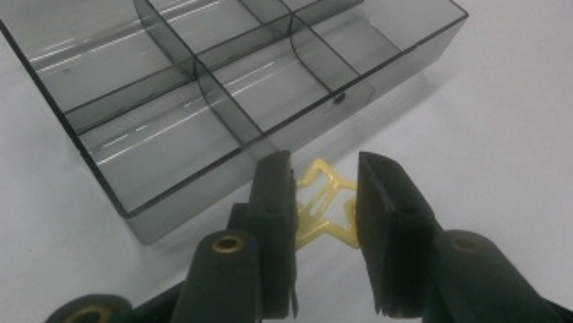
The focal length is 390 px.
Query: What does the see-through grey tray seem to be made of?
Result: Clear, tinted plastic
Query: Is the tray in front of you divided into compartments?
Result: Yes, it is.
Query: What is the distance between the camera and the box wall at (206, 187) (cm)?
Result: 13.6 cm
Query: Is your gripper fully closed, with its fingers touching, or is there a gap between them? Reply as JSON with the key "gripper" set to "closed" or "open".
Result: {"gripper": "open"}
Query: whats closer to the camera the point at (191, 90) or the point at (485, 73)
Result: The point at (191, 90)
